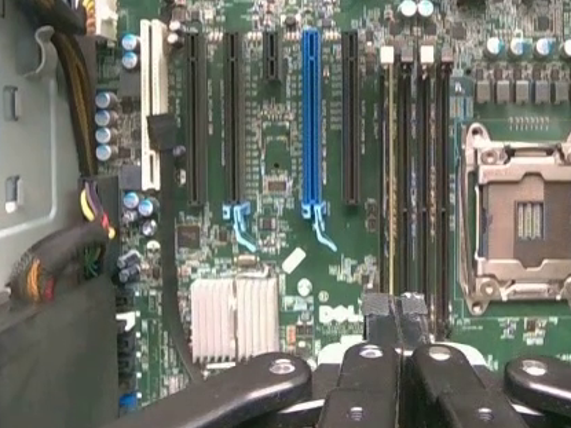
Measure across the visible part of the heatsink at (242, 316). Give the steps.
Actual size ~ 4.6 cm
Opposite edges: (191, 320), (277, 314)
Apparent size = sqrt((277 - 191)**2 + (320 - 314)**2) = 86 px
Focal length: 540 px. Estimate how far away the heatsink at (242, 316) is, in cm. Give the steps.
Distance from the camera = focal length * actual size / apparent size = 540 * 4.6 / 86 = 28.9 cm
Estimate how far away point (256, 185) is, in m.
0.295
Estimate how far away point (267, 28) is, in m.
0.293
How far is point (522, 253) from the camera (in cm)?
29.4
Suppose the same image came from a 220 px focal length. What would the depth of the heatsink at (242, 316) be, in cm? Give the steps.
Distance from the camera = focal length * actual size / apparent size = 220 * 4.6 / 86 = 11.8 cm
